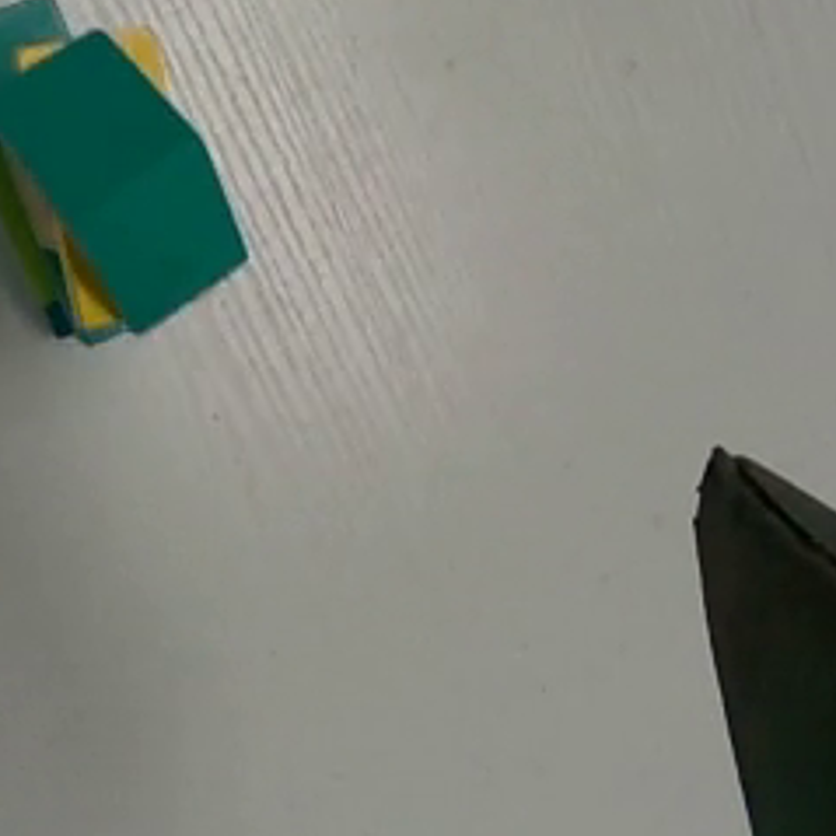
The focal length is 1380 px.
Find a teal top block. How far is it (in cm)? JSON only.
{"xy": [113, 155], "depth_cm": 22.3}
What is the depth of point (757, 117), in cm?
39.0
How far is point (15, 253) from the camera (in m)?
0.33
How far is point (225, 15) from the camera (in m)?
0.34
